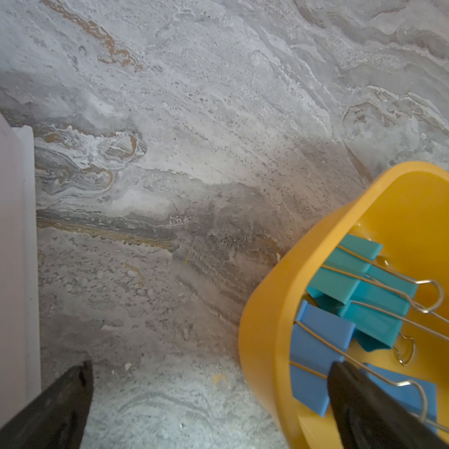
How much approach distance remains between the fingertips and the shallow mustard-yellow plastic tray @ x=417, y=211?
0.073 m.
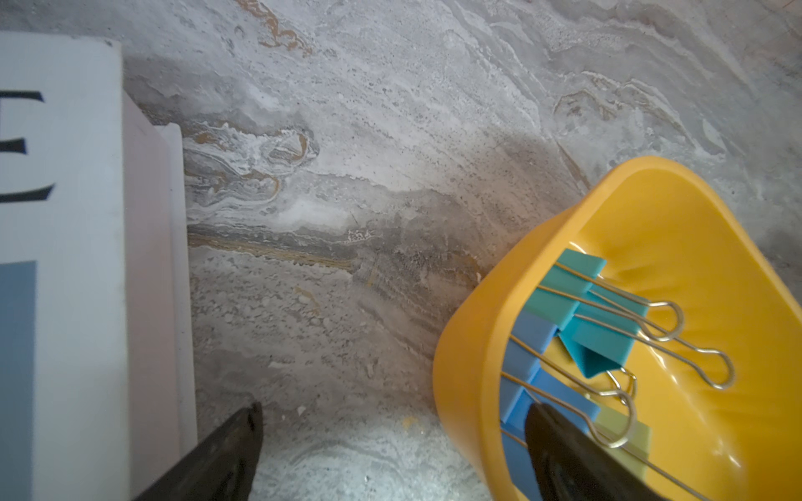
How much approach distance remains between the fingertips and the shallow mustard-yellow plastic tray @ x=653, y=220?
0.064 m.
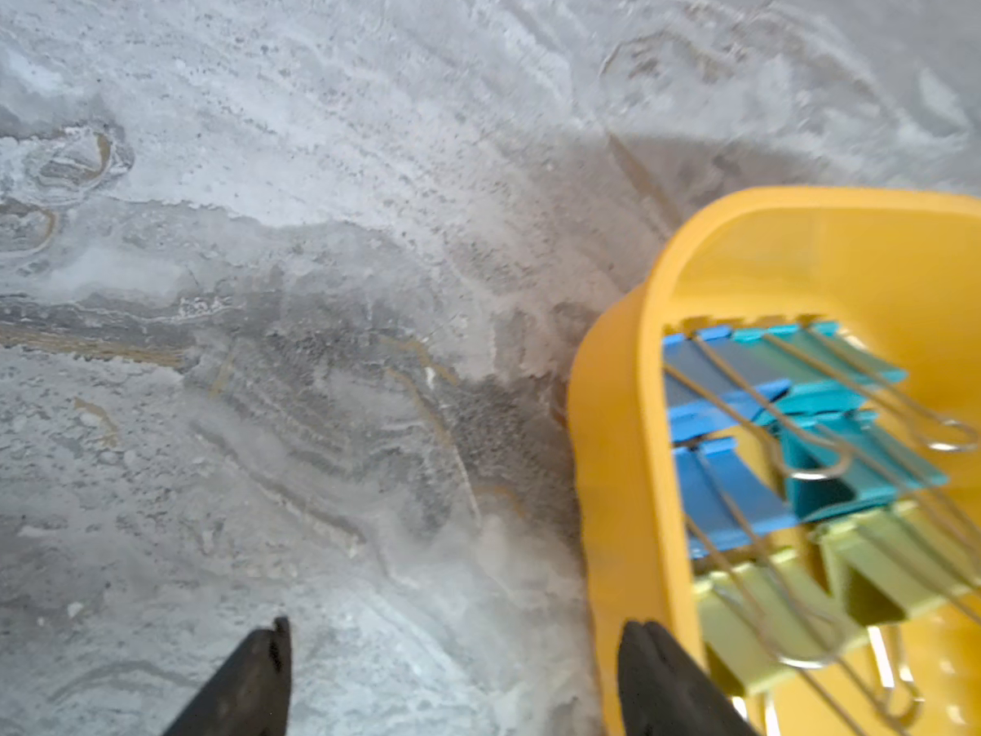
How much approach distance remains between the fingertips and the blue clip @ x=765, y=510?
0.059 m.
